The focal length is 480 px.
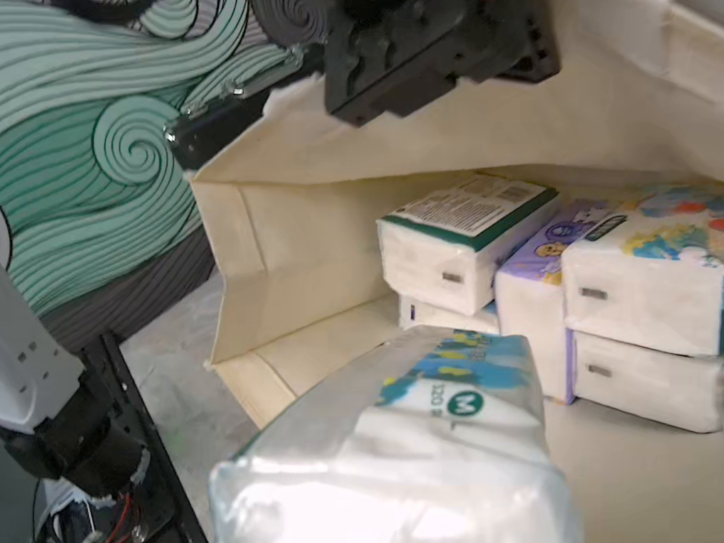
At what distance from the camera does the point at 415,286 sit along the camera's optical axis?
35.6 centimetres

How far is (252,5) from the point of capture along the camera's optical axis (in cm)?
75.2

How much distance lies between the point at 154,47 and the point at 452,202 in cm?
54.2

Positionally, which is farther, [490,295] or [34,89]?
[34,89]

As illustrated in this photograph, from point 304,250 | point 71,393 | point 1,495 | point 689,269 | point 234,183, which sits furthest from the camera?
point 1,495

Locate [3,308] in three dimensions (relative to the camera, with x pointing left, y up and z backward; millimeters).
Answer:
(257, -26, -357)

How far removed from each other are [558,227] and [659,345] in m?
0.104

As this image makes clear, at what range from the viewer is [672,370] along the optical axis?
0.846ft

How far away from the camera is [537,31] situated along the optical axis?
184mm

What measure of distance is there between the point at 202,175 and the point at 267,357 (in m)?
0.121

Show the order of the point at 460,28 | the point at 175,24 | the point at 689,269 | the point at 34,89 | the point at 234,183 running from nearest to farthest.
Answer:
the point at 460,28 < the point at 689,269 < the point at 234,183 < the point at 34,89 < the point at 175,24

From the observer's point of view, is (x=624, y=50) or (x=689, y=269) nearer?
(x=624, y=50)

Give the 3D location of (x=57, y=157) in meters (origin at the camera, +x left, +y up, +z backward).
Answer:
(0.400, 0.137, -0.669)

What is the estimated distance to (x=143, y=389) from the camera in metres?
0.595

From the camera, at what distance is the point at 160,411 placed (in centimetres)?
55.1

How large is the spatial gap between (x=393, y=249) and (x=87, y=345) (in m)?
0.568

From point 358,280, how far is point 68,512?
0.350 metres

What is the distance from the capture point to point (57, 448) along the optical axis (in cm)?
40.0

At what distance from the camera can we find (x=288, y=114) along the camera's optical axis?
0.872ft

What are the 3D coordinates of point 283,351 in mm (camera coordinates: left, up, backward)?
(55, -55, -348)

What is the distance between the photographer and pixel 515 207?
0.334 metres

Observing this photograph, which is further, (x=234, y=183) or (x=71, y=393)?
(x=71, y=393)

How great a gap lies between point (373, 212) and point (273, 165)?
10.3cm
